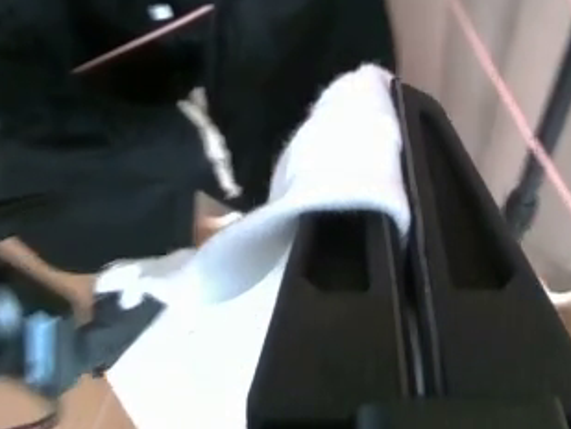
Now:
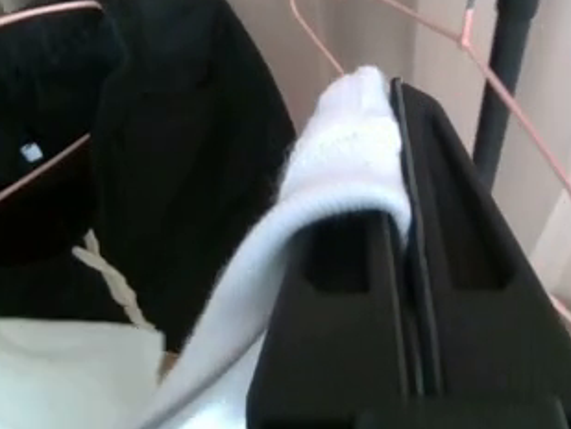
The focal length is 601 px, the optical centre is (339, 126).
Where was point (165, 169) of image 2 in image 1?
[271, 50]
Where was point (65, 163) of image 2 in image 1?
[188, 26]
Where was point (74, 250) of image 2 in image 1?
[180, 104]
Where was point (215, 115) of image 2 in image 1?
[324, 9]
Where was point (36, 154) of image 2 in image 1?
[164, 14]
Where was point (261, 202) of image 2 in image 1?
hidden
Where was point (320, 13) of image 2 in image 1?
out of view
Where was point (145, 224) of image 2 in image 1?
[245, 96]
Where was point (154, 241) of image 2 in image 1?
[250, 113]
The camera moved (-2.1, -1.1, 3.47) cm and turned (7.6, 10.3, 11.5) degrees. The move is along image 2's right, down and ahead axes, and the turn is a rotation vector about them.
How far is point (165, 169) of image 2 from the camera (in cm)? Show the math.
Same point in image 1: (271, 50)
Lens distortion: small
Corrected for the turn = (271, 50) rotated by (-7.6, -10.3, -11.5) degrees = (153, 155)
Disparity in y = 155 - 169 = -14 px
Pixels from centre = 155 - 126 = 29 px
Depth = (focal length × move down - pixels from centre × move ahead) / disparity = (601 × (-1.1) - 29 × 3.47) / (-14) = (-661.1 - 100.63) / (-14) = -761.73 / (-14) = 54.4 cm
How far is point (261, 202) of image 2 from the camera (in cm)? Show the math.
Same point in image 1: hidden, so can't triangulate
Depth ≈ 64.0 cm
